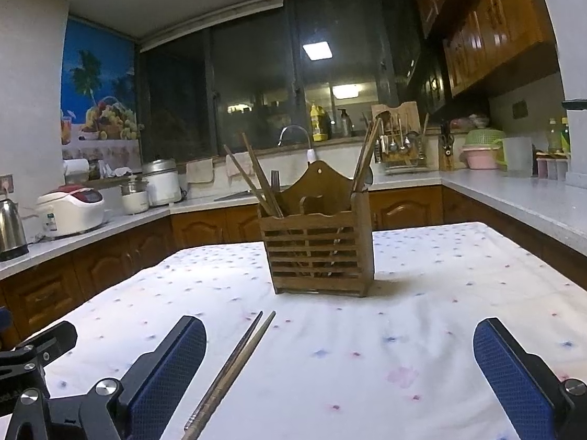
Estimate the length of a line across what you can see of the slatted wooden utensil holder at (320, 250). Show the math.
Physical size ≈ 18.8 cm
Edge pixels: (312, 163), (319, 292)
Size in the image = √((319 - 312)² + (292 - 163)²) = 129 px
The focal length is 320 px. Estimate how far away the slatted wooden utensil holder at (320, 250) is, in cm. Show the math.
Distance = focal length · physical size / size in the image = 320 · 18.8 / 129 = 46.6 cm
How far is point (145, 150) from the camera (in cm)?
220.8
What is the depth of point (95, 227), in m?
1.147
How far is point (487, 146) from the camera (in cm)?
156.5
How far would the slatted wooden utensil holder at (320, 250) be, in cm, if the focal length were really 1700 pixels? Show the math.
Distance = focal length · physical size / size in the image = 1700 · 18.8 / 129 = 247.8 cm
